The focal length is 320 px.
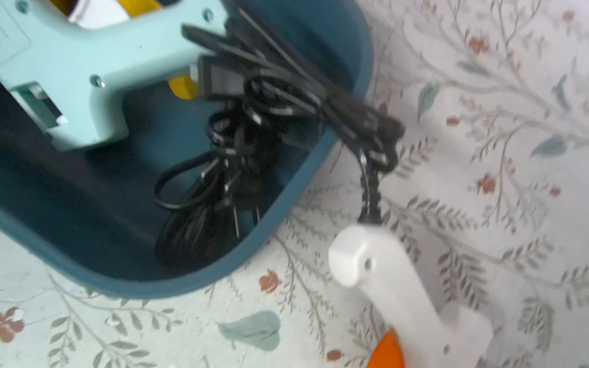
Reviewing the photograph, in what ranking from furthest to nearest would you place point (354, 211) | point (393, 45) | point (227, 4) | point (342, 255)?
point (393, 45) → point (354, 211) → point (227, 4) → point (342, 255)

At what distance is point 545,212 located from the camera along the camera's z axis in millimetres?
192

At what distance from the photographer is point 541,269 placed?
0.179 m

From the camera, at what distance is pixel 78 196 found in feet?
0.657

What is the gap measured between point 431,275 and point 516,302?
5.7 cm

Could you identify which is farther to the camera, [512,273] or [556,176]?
[556,176]

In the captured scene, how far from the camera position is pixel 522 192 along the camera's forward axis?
0.197 meters

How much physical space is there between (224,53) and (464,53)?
0.187m

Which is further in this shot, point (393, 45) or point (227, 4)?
point (393, 45)

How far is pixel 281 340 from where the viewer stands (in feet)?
0.564

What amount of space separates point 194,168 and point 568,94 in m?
0.279

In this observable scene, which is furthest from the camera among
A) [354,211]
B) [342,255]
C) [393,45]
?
[393,45]

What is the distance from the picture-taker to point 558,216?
0.624 feet

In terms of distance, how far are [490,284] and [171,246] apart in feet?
0.611

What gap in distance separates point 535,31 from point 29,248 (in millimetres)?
342

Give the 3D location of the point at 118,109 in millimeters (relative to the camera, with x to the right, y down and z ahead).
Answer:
(-92, -36, 194)

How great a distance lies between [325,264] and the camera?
18.5 centimetres

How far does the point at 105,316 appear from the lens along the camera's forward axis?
0.181 metres

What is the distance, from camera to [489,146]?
20.9 centimetres

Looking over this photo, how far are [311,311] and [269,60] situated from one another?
12.3 centimetres

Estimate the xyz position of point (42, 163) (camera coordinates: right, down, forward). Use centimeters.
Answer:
(-14.0, -0.9, 20.8)

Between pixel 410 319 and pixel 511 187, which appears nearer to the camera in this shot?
pixel 410 319

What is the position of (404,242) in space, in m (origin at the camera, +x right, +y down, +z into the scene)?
(0.070, 0.035, 0.188)
